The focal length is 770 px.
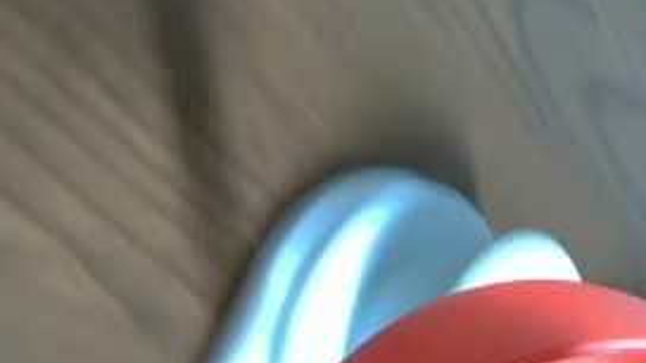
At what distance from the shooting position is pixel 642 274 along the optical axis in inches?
22.52

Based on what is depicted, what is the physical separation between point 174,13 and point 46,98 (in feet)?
0.187

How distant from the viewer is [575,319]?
8.6cm

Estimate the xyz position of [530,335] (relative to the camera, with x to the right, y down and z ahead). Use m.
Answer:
(0.022, 0.017, 0.084)

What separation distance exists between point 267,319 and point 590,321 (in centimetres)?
20.6

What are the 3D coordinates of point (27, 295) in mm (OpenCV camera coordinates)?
(-94, 36, 239)

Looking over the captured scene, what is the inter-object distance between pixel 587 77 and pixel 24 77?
36.1 cm

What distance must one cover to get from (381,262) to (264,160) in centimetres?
6.0

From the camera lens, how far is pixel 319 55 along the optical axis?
322 millimetres

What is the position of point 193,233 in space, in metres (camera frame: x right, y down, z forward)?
(-0.048, 0.019, 0.283)

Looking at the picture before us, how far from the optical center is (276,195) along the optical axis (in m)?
0.311

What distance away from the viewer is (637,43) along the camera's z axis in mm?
536

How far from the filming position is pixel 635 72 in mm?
537

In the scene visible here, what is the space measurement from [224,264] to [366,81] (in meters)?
0.107

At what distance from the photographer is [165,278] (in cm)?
27.6

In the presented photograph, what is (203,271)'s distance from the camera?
28.8 centimetres

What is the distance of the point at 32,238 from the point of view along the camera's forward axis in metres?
0.238

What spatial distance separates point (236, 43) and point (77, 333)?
120mm
